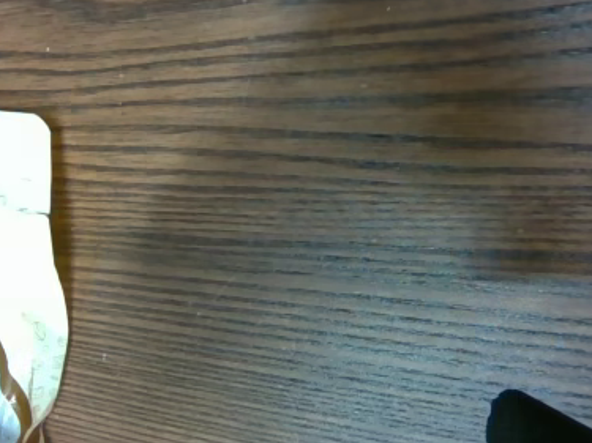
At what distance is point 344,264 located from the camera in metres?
0.130

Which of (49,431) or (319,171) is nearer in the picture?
(319,171)

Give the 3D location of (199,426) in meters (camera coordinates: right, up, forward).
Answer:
(-0.031, -0.066, 0.162)

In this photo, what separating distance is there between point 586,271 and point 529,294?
0.012 m

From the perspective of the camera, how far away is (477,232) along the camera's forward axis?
11.9 cm

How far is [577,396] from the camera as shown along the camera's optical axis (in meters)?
0.126

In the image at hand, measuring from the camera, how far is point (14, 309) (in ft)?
0.512

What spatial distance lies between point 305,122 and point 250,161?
0.017 meters

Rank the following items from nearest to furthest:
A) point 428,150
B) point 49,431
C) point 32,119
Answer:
point 428,150 < point 32,119 < point 49,431

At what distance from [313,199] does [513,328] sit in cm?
5.6

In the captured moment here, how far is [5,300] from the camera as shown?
0.509ft

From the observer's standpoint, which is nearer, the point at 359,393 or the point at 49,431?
the point at 359,393

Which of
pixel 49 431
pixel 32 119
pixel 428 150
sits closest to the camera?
pixel 428 150

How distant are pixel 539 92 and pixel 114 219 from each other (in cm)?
11.1

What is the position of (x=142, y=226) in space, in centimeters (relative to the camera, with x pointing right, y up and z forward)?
(-4.4, -0.1, 14.3)

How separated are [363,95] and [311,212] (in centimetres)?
3.0

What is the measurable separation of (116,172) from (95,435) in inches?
4.04

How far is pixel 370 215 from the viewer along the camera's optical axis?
0.124 meters

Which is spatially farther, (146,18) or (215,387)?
(215,387)

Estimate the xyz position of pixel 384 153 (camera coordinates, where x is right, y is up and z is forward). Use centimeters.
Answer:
(2.0, 1.5, 11.9)

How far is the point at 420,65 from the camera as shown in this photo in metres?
0.111

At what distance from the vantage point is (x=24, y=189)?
0.459 ft

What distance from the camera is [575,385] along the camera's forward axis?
4.92 inches
